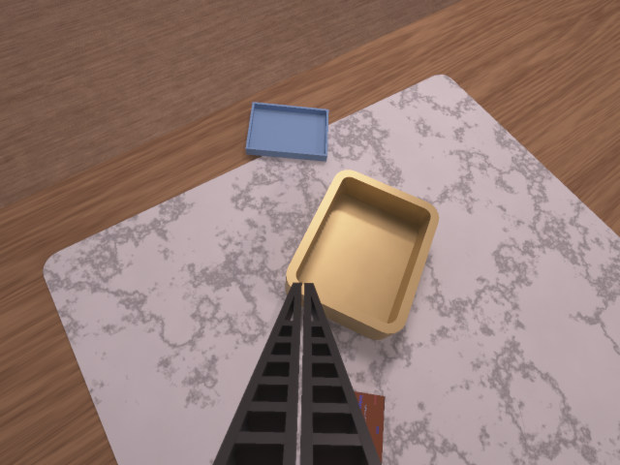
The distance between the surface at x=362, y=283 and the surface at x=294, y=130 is 199 millimeters.
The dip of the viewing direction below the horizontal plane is 65 degrees.
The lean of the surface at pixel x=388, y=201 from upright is 0 degrees.
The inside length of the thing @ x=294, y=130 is 87 millimeters.
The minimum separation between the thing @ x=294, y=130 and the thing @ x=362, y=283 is 41 millimeters.
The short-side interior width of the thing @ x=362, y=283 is 93 millimeters.
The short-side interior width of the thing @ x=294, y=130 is 64 millimeters.
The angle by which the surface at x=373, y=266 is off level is 0 degrees.
